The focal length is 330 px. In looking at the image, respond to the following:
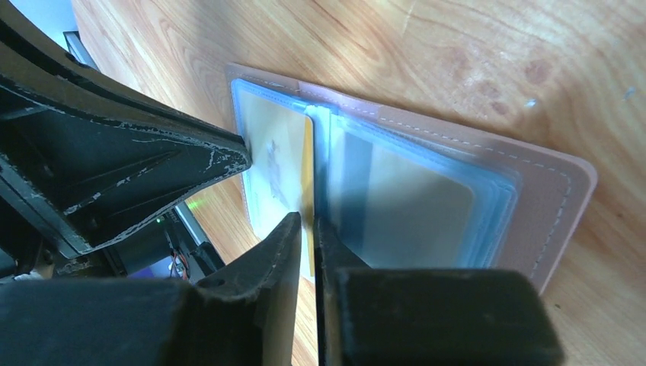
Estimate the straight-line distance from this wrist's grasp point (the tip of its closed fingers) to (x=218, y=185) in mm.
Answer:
120

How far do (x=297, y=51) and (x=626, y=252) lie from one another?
0.118 metres

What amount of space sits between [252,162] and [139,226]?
6.1 cm

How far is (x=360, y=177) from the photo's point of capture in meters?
0.120

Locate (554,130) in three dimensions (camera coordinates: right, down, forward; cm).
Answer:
(5.5, -1.2, 7.6)

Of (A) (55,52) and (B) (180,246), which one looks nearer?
(A) (55,52)

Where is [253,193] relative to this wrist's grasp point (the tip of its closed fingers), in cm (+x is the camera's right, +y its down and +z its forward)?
(-3.2, -1.1, 3.8)

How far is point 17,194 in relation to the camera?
11.1 cm

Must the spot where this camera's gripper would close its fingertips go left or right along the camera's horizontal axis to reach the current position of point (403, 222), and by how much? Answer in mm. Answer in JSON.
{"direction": "right", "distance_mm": 34}

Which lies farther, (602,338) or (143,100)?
(143,100)

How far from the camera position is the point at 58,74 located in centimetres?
12.2

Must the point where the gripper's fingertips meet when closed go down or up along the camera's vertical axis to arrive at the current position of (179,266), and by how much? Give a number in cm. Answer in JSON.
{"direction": "down", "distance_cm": 8.4}

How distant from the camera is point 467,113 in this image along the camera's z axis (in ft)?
0.294

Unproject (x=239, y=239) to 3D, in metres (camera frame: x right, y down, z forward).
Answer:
(-0.063, 0.045, 0.256)

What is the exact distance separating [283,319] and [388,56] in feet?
0.285

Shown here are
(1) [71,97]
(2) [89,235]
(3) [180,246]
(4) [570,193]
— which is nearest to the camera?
(4) [570,193]

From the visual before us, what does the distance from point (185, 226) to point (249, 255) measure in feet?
0.954

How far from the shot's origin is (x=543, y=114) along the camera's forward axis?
0.251 feet

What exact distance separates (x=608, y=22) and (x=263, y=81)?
4.80 inches

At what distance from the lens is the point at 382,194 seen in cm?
11.5

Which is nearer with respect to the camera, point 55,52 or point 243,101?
point 55,52

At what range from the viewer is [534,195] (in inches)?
3.20

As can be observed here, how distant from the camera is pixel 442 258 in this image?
4.09 inches

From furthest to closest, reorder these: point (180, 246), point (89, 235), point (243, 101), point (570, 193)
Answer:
point (180, 246)
point (243, 101)
point (89, 235)
point (570, 193)

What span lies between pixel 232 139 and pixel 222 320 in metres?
0.130

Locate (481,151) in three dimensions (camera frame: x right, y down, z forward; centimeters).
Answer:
(4.3, -0.8, 8.8)

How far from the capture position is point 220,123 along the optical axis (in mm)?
204
